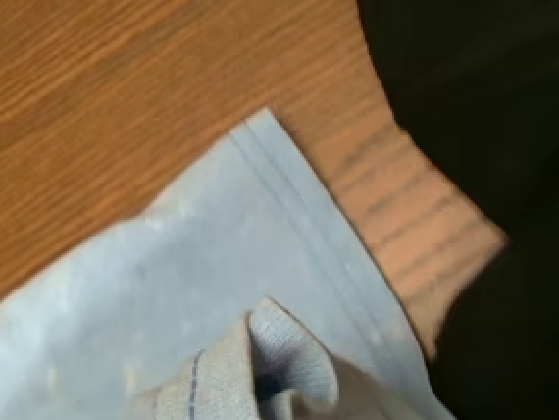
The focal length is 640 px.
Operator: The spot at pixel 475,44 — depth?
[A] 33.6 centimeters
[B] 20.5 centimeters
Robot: B
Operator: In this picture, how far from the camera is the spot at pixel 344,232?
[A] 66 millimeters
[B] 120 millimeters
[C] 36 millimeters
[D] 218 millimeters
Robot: D
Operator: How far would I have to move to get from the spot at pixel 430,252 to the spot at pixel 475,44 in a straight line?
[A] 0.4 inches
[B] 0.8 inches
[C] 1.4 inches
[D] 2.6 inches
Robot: D
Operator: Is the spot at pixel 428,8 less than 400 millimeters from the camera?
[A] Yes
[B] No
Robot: A
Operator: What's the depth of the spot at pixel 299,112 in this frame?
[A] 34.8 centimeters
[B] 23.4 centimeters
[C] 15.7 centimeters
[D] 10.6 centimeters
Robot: B
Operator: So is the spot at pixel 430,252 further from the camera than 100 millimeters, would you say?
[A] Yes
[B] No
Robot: A
